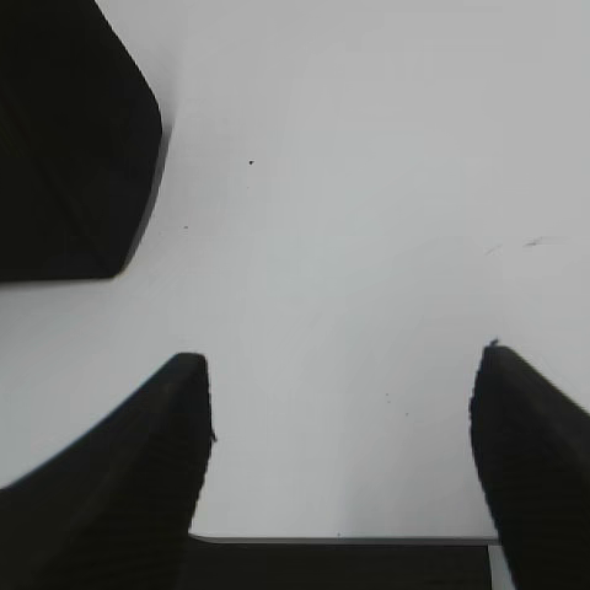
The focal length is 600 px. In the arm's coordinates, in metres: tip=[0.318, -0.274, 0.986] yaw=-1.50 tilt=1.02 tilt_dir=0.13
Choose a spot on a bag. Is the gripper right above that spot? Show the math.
Bag: at (43, 135)
Going straight down, the gripper lands at: (375, 557)
Error right in the image ≈ -0.172 m
Error up in the image ≈ 0.206 m
Image right, in the arm's axes = (cos(yaw), sin(yaw)) = (cos(-1.50), sin(-1.50)) = (0.071, -0.997)
Image up, in the arm's axes = (-sin(yaw), cos(yaw)) = (0.997, 0.071)
Move = error right * image right + error up * image up = -0.172 * (0.071, -0.997) + 0.206 * (0.997, 0.071) = (0.193, 0.186) m
Target = tip + move = (0.318, -0.274) + (0.193, 0.186) = (0.511, -0.088) m
Length of the move = sqrt(0.193^2 + 0.186^2) = 0.268 m
Lined up (within 0.02 m)? 0.268 >= 0.02, so no
